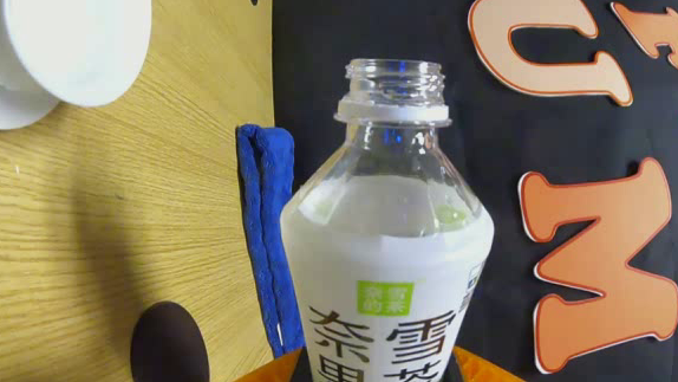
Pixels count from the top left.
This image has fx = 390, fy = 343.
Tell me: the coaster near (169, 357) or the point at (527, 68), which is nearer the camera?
The coaster near (169, 357).
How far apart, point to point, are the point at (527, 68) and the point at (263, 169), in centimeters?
49.8 cm.
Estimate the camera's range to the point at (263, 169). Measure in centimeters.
39.8 cm.
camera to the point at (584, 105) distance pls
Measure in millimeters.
551 mm.
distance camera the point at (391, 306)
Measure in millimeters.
85 mm.
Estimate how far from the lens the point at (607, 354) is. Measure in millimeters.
448 mm.
